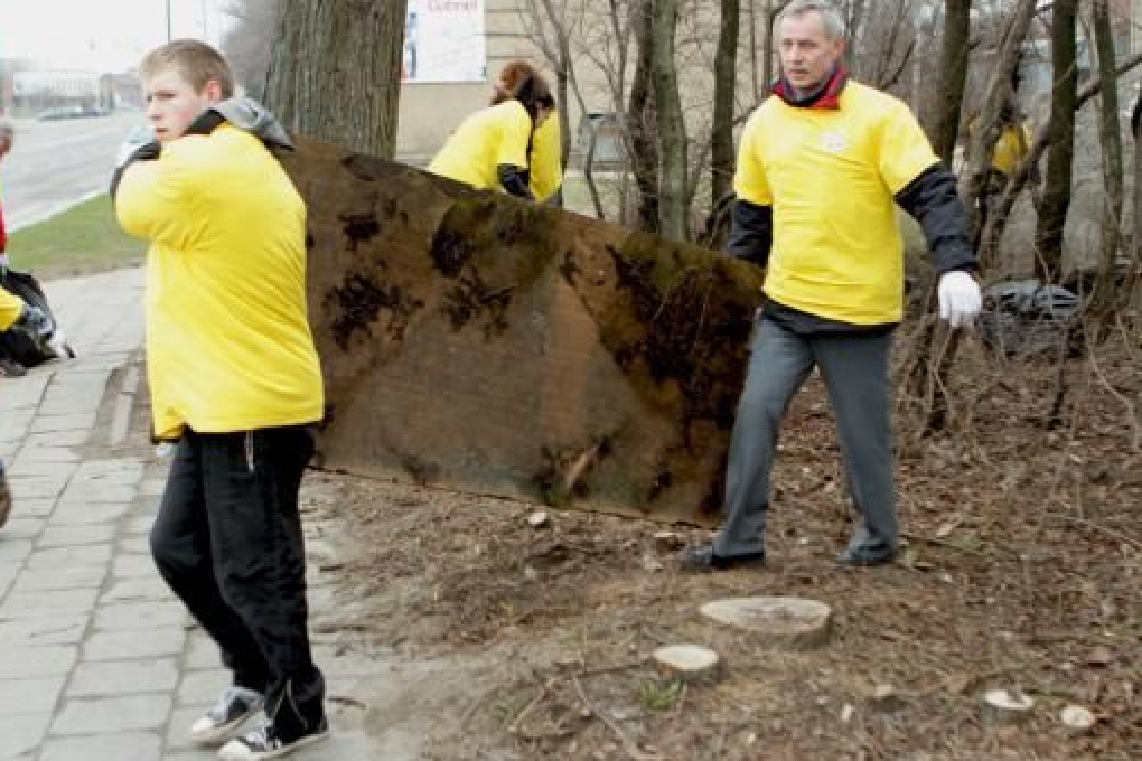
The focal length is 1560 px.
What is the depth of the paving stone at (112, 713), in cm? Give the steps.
Edge pixels: (56, 717), (170, 709)
True size: about 32.1 cm
Apparent size = sqrt((170 - 56)^2 + (717 - 709)^2) = 114 px
Depth = focal length * true size / apparent size = 1560 * 32.1 / 114 = 439.3 cm
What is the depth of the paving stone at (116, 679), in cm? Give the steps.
Edge pixels: (71, 680), (178, 675)
True size: about 32.1 cm
Apparent size = sqrt((178 - 71)^2 + (680 - 675)^2) = 107 px
Depth = focal length * true size / apparent size = 1560 * 32.1 / 107 = 468.0 cm
